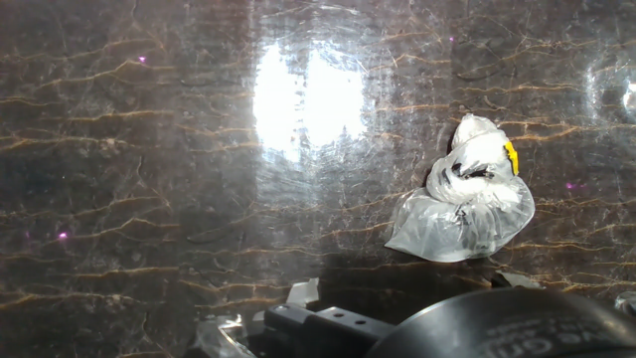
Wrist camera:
Please tell me the depth of the spot at pixel (542, 146) as seen from the camera. Give it in centimetres. Leave out the unit.
42.1

Quick one: depth of the spot at pixel (343, 199), in centimetres? Leave out the unit.
42.3

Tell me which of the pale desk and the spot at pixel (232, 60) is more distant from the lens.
Pale desk not found

